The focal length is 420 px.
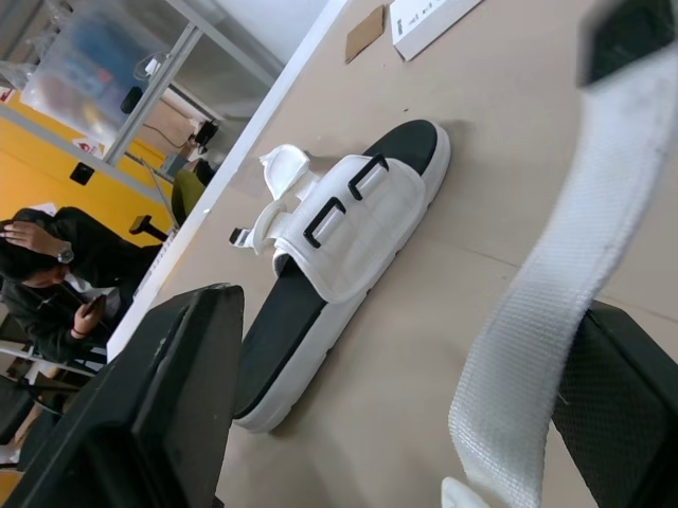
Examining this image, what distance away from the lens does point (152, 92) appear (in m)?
1.06

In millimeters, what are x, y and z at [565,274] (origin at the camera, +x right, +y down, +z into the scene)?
(42, 3, 76)

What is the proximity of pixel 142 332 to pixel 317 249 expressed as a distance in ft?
0.61

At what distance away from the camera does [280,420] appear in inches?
11.01

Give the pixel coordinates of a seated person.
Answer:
[53,266]

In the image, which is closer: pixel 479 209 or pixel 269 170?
pixel 479 209

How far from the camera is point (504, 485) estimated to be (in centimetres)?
7.6

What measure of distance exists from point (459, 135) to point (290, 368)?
204 mm

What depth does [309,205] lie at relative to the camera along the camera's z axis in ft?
0.86

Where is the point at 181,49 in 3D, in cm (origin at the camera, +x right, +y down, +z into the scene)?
(-41.7, -54.2, 107.0)

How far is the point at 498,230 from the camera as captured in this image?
235 millimetres

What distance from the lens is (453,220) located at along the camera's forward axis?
265 millimetres

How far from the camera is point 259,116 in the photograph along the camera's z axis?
0.78m

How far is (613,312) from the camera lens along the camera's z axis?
0.07 meters

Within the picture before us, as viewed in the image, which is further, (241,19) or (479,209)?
(241,19)

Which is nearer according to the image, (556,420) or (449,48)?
(556,420)

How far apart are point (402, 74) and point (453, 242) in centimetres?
24.5

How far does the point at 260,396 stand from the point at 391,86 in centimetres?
32.8
